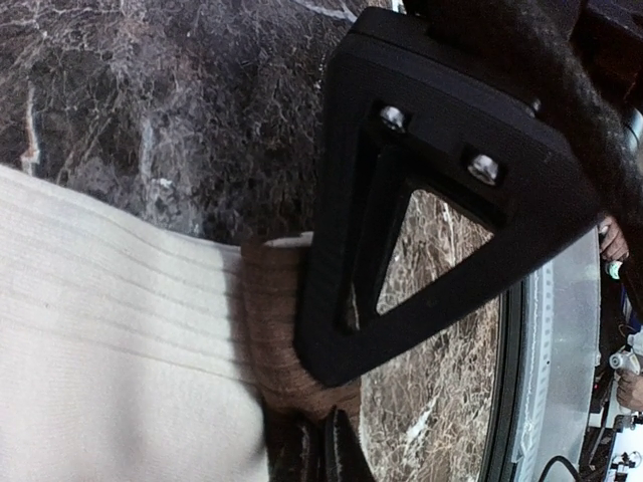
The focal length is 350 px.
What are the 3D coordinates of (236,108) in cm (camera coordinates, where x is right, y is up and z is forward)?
(-2.4, 4.2, 10.1)

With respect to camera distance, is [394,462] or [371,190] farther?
[394,462]

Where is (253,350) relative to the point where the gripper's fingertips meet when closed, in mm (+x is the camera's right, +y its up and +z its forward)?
(-19, 23, 2)

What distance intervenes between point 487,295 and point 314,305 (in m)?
0.044

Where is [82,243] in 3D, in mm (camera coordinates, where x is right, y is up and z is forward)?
(-56, 0, 71)

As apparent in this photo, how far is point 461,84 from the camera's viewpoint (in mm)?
58

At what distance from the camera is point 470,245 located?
0.582 feet

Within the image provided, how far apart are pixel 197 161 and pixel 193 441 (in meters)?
0.079

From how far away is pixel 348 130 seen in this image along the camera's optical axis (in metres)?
0.075

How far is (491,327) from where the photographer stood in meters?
0.187

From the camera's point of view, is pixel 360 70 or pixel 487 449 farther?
pixel 487 449

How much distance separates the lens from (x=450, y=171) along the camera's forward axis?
0.233 feet

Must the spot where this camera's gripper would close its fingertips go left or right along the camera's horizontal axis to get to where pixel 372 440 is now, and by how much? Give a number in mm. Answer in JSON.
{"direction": "right", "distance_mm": 21}

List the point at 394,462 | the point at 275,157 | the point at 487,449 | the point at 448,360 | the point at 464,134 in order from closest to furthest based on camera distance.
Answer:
the point at 464,134, the point at 275,157, the point at 394,462, the point at 448,360, the point at 487,449

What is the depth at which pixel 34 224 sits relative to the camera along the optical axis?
6.4 centimetres

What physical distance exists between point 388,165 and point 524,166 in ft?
0.119

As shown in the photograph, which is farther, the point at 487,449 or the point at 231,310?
the point at 487,449

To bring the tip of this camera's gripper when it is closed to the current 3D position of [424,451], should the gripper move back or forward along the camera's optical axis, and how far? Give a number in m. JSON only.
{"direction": "forward", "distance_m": 0.049}

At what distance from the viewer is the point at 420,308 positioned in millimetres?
76

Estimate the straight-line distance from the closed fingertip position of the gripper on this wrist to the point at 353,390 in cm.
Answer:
1.5

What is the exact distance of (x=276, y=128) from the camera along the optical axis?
0.359 feet

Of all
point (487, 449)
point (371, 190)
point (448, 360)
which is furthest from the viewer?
point (487, 449)

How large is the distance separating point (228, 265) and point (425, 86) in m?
0.068

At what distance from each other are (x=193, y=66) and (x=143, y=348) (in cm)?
8.3

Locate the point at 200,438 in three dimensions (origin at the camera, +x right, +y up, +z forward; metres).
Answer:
(-0.032, -0.055, 0.083)

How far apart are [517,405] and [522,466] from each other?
76mm

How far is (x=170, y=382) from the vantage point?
8.1 cm
